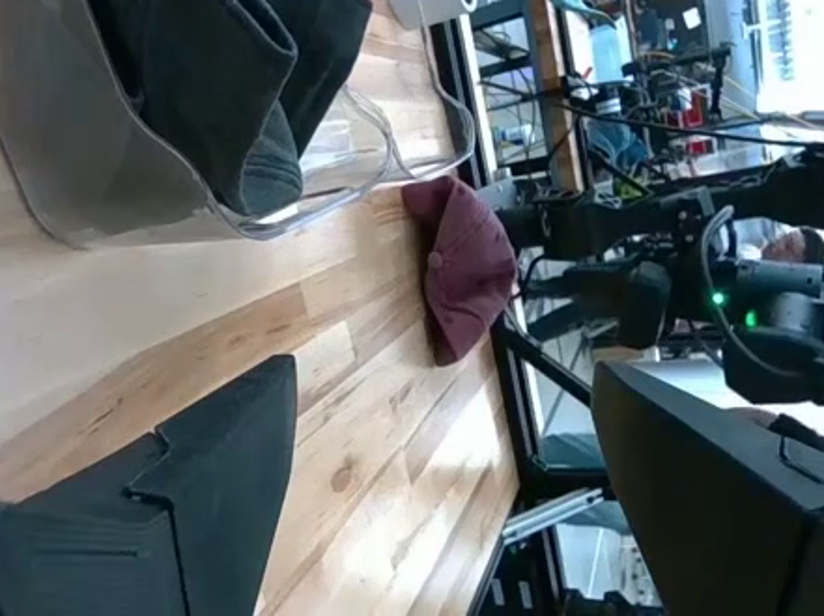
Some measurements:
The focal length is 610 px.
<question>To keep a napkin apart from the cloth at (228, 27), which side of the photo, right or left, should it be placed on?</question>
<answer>Right.</answer>
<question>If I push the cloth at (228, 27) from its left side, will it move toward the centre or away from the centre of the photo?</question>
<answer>Toward the centre.</answer>
